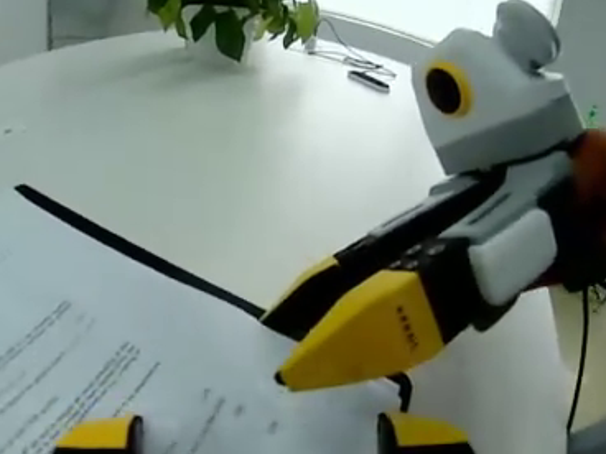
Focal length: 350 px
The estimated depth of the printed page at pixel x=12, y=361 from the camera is eleven centimetres.
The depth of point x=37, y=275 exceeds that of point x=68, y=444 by nine centimetres.
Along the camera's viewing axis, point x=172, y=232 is twenty-one centimetres out.
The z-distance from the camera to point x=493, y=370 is eighteen centimetres.
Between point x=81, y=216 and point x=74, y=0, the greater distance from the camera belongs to point x=74, y=0.
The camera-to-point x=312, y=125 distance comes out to forty-three centimetres.
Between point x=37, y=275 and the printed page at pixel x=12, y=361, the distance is six centimetres.
